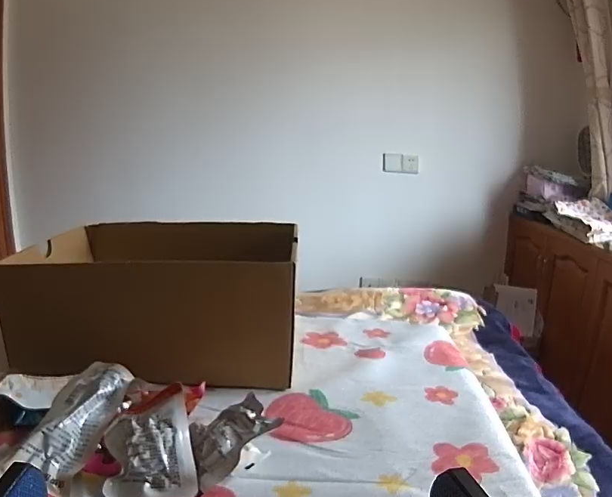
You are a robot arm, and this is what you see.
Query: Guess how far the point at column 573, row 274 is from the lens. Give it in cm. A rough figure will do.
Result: Maybe 164 centimeters.
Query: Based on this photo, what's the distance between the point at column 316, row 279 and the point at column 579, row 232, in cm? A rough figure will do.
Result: About 125 centimeters, straight-line.
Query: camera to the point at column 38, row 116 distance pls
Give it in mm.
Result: Maybe 2039 millimeters.
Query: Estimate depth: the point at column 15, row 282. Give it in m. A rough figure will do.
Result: 0.40 meters.
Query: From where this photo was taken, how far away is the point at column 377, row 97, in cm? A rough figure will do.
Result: That's 210 centimeters.
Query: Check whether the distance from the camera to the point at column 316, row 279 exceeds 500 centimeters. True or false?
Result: false
